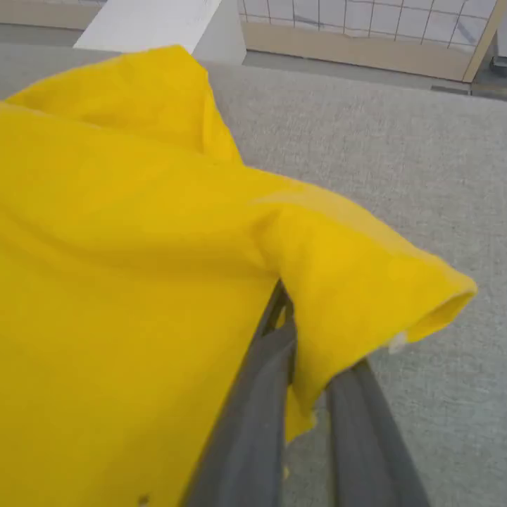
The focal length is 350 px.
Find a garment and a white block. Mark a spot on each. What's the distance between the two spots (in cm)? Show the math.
Garment: pixel (53, 282), depth ≈ 16.2 cm
White block: pixel (158, 24), depth ≈ 59.0 cm
Difference across the image ≈ 42.4 cm
Depth difference = 59.0 - 16.2 = 42.8 cm
Straight-line distance = √(difference across the image² + depth difference²) = √(42.4² + 42.8²) = 60.2 cm
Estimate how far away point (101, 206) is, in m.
0.156
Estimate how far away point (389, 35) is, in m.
0.612
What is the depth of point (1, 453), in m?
0.133
